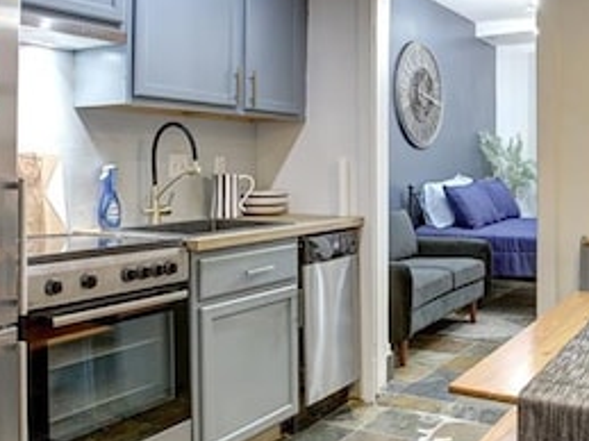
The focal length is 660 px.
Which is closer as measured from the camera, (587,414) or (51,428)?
(587,414)

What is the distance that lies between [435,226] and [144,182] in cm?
303

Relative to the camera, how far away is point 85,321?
219 centimetres

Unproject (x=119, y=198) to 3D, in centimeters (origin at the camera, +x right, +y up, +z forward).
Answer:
(-73, 11, 307)

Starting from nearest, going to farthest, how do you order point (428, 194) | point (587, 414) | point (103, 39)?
1. point (587, 414)
2. point (103, 39)
3. point (428, 194)

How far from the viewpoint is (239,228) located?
2.99 meters

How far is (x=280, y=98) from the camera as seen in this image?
3428 millimetres

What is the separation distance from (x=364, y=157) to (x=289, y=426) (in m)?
1.36

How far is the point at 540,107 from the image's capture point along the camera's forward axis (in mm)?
2886

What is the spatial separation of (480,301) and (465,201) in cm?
90

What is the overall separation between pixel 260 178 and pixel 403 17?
236cm

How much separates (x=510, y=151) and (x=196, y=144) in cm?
477

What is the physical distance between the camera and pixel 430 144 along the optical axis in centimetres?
581

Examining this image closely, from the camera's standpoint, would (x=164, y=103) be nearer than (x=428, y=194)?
Yes

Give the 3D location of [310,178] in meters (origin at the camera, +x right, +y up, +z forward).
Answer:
(0.11, 0.24, 3.64)

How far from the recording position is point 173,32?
283 cm

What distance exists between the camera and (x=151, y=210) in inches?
125

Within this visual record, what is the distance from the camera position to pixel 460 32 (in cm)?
655

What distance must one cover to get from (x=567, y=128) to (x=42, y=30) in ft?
7.07

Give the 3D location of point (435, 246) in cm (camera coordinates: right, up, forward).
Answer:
(113, -20, 513)

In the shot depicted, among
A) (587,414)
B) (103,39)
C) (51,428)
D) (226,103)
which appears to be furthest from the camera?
(226,103)

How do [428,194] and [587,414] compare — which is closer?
[587,414]

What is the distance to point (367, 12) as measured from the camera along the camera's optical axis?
338cm
